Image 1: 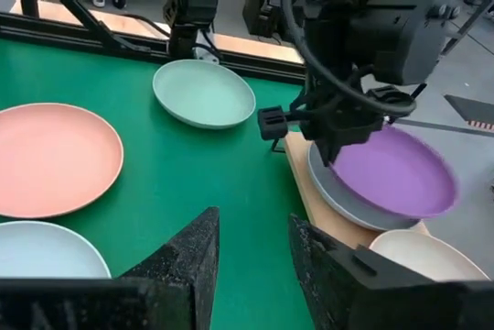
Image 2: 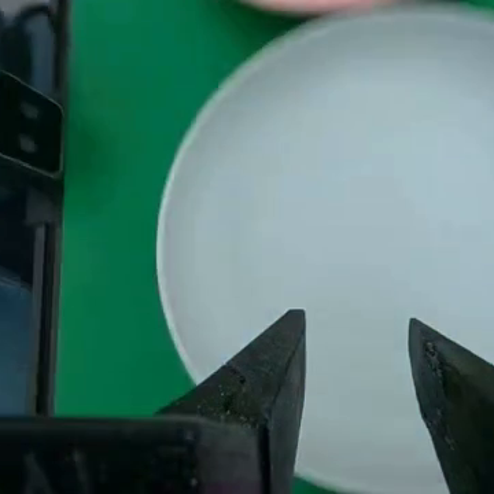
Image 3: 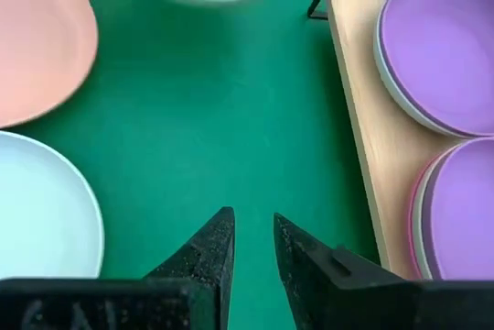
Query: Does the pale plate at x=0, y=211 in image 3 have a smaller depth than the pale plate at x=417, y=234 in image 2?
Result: no
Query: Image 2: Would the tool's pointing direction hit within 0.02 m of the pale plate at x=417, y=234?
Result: no
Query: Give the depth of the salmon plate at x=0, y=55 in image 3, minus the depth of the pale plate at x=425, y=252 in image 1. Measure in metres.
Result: -0.084 m
